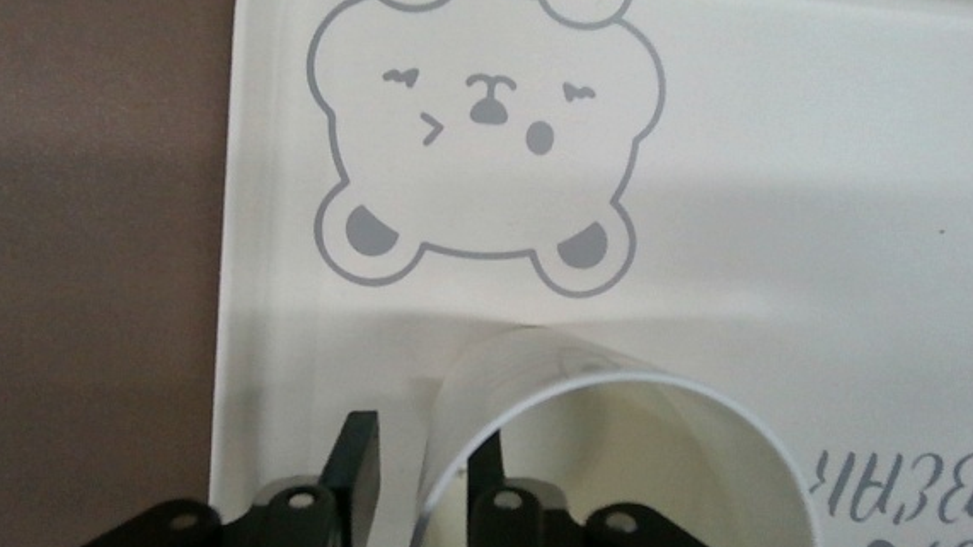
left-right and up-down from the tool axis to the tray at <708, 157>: Right 8.4 cm and up 7.9 cm.
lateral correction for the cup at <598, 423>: Right.
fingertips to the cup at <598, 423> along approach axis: 3.5 cm.
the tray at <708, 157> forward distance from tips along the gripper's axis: 4.1 cm.
